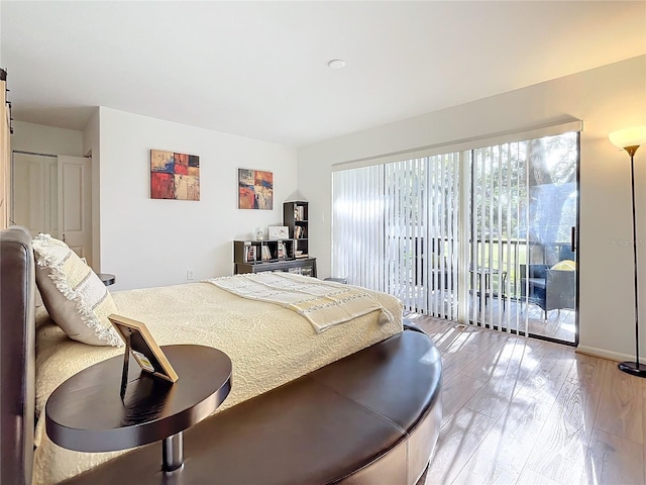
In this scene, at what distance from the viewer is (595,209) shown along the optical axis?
9.41 ft

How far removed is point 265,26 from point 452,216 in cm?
279

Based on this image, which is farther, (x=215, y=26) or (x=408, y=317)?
(x=408, y=317)

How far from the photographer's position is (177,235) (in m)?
4.32

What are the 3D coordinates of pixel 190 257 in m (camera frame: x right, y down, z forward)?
(-1.88, 0.21, 4.44)

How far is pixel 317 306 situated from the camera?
5.94 feet

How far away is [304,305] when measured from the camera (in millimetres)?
1792

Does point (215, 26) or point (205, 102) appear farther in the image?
point (205, 102)

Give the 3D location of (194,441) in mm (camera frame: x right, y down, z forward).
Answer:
(-433, 667, 1053)

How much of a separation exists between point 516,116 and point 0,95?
4.32m

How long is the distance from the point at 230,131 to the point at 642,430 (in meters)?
5.09

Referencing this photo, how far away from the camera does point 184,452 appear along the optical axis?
1002mm

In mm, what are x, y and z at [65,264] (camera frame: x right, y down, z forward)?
(-1055, 89, 1281)

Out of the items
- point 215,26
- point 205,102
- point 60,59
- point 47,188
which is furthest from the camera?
point 47,188

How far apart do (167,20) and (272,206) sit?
3362 mm

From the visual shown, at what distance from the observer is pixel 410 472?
119 centimetres

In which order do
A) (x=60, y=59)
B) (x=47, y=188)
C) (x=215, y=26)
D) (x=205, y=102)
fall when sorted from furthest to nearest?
1. (x=47, y=188)
2. (x=205, y=102)
3. (x=60, y=59)
4. (x=215, y=26)

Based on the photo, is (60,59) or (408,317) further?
(408,317)

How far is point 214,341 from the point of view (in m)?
1.34

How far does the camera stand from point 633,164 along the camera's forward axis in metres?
2.65

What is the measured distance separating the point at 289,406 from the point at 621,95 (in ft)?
11.9

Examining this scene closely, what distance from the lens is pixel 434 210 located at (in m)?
3.92

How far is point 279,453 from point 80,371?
0.68 m
